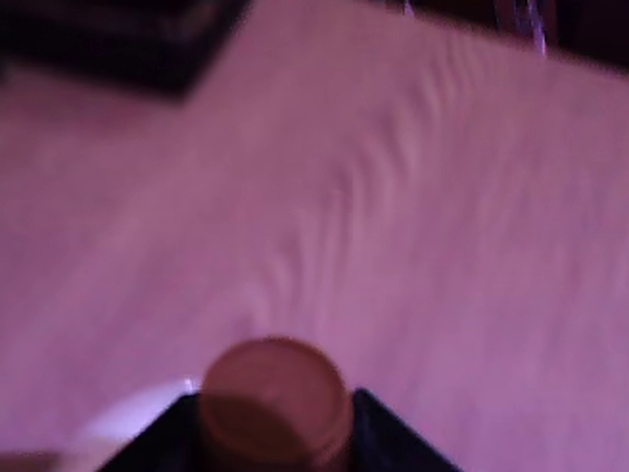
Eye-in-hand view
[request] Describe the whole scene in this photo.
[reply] A reddish-brown round object sits at the bottom of the view, with dark shapes on either side of it that look like gripper fingers. Behind it is a blurry, pinkish-purple surface with a wavy wood-like grain. A dark object is at the top left, and the area beyond the surface's edge at the top right is dark.
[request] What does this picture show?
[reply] It shows a reddish-brown round object between dark gripper-like parts, above a pinkish surface with a wavy grain.
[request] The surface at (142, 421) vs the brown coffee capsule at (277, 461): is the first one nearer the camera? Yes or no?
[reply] no
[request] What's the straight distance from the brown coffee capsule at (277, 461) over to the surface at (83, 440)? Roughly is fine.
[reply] roughly 20cm
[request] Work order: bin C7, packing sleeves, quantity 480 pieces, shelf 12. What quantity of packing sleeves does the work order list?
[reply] 480 pieces
